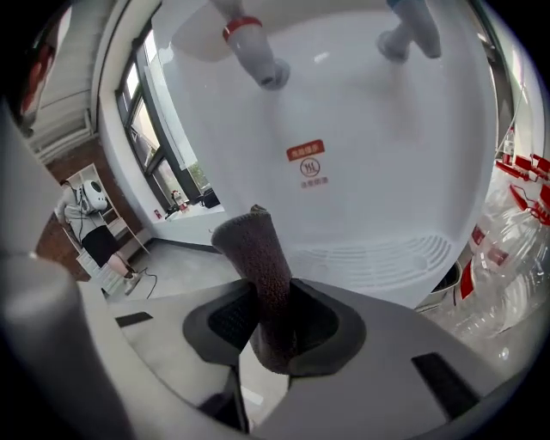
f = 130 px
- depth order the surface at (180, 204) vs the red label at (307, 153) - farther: The surface at (180, 204).
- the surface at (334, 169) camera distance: 11.2 centimetres.
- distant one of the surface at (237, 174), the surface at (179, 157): The surface at (179, 157).
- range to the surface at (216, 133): 11.2 centimetres.
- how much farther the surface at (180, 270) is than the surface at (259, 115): 100.5 centimetres.
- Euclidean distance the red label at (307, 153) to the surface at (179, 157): 144.5 centimetres.
